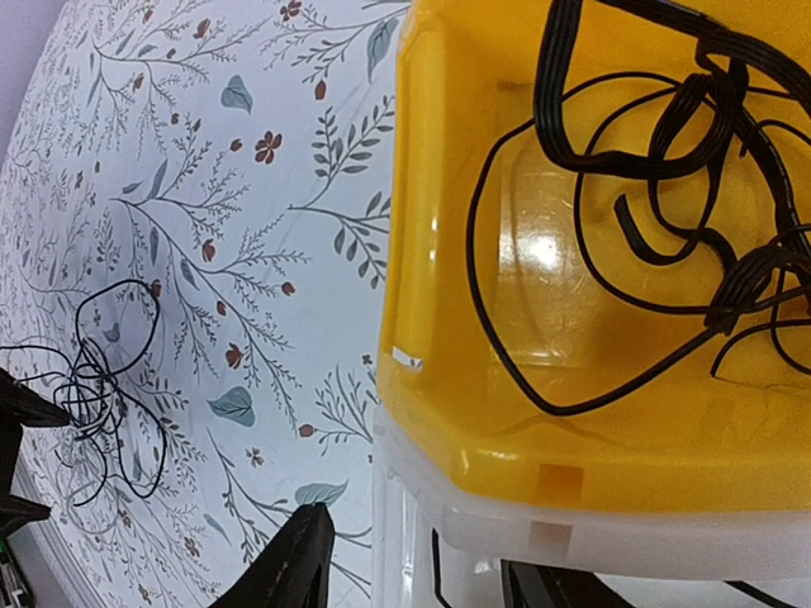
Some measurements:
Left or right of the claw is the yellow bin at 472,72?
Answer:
right
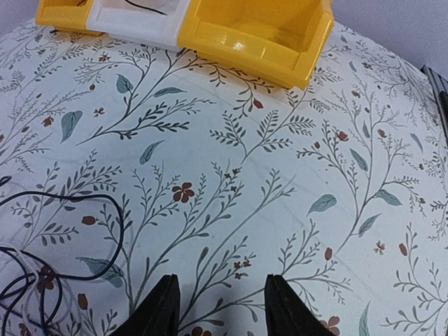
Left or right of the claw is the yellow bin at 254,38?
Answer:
right
